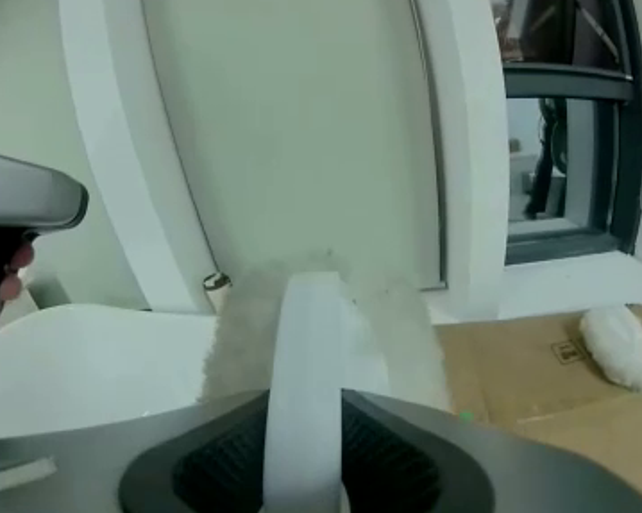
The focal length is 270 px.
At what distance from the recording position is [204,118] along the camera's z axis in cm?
73.9

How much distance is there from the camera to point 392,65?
23.98 inches

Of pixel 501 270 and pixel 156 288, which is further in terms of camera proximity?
pixel 156 288

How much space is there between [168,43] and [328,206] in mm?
729

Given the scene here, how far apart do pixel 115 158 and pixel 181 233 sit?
30.5 centimetres

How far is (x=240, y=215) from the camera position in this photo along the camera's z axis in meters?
0.858

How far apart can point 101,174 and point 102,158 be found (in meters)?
0.054

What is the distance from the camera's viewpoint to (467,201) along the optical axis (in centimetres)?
57.8

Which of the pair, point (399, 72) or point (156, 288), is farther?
point (156, 288)

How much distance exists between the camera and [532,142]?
77.6 centimetres

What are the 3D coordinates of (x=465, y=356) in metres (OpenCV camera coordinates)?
(0.273, 0.187, 0.454)

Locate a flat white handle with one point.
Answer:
[306, 351]

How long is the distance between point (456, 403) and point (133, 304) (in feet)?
4.154

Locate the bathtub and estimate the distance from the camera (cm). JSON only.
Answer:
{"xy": [84, 351], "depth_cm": 83.4}

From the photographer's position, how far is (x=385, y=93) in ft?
2.109

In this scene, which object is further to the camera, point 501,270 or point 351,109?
point 351,109

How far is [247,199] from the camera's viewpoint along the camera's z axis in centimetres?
83.0

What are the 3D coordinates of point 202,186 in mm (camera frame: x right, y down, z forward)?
(-389, -233, 835)

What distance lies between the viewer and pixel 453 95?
51.9cm
